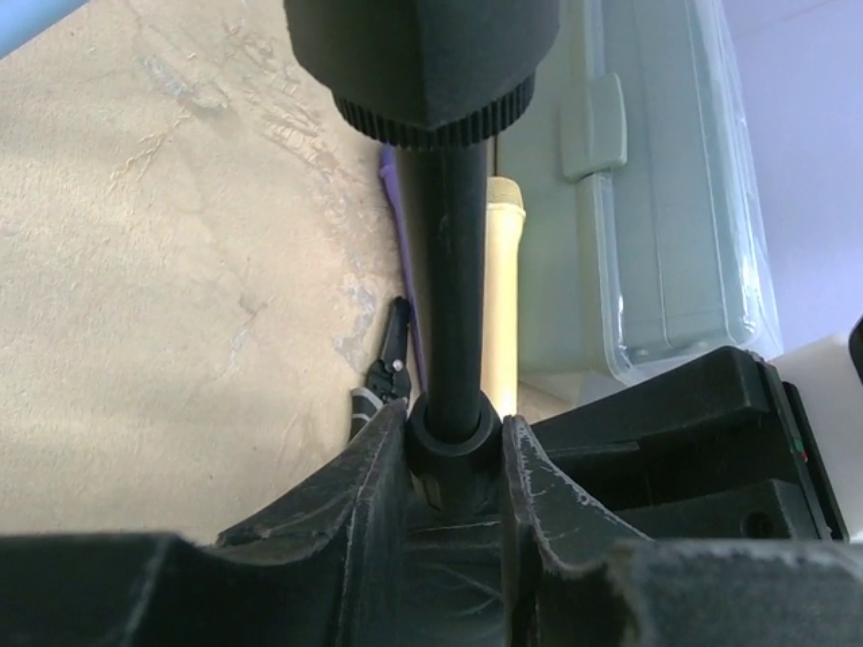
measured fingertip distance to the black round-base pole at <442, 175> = 3.2 in
